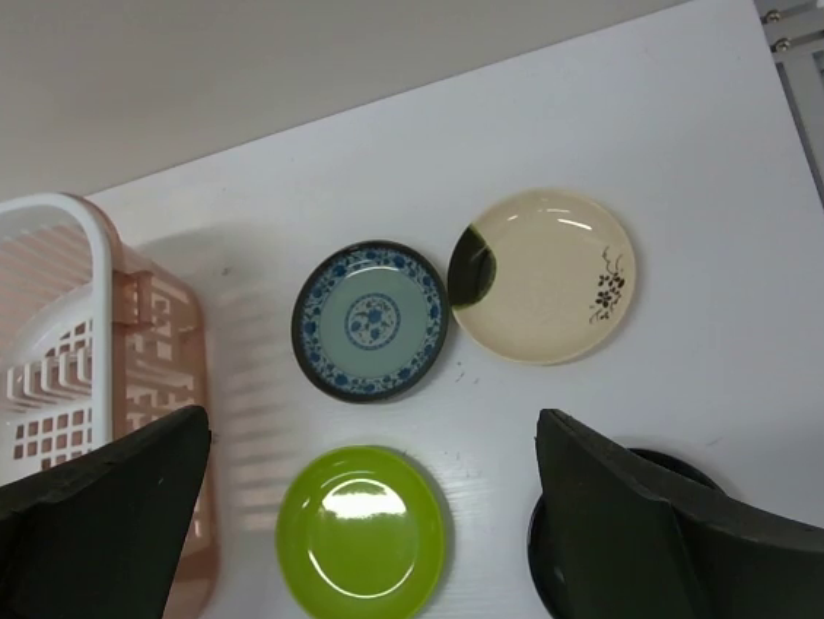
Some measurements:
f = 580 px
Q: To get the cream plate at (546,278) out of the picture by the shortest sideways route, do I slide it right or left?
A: right
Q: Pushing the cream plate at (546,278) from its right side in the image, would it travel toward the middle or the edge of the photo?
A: the middle
